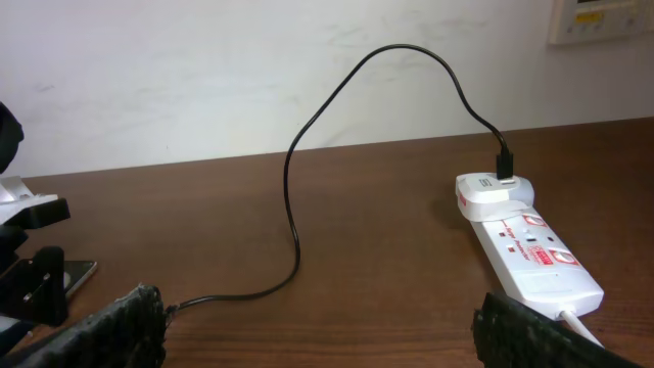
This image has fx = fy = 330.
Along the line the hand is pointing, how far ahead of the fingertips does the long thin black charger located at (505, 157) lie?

Around 9.9 in forward.

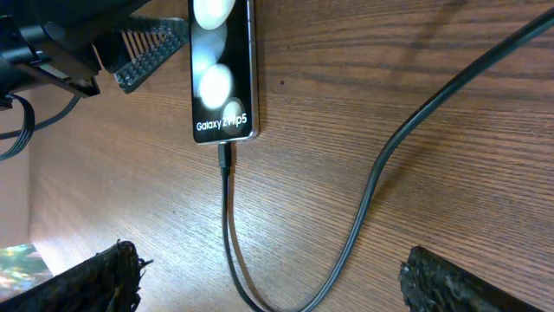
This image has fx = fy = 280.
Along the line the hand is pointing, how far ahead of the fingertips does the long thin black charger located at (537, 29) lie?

Around 1.6 in forward.

